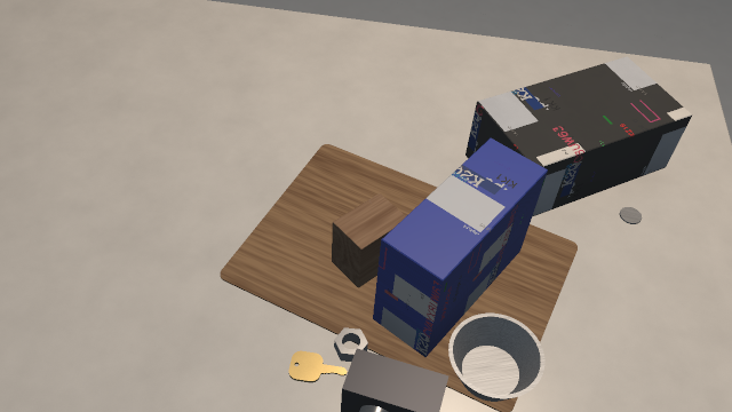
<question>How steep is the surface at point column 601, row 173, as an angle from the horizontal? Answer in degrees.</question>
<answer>90</answer>
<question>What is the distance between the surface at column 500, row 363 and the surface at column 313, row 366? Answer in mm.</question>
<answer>164</answer>
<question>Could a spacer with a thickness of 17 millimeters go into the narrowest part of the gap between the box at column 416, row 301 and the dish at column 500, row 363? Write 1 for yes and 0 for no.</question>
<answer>0</answer>
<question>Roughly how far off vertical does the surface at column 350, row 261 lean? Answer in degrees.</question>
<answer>0</answer>
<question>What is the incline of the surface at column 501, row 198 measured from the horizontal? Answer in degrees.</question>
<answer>0</answer>
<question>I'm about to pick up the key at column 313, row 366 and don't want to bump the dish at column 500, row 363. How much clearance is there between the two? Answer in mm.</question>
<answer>90</answer>
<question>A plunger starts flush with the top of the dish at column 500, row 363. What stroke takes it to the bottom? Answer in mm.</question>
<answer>29</answer>
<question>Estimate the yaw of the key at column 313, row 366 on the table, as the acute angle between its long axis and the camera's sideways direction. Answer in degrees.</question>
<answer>8</answer>
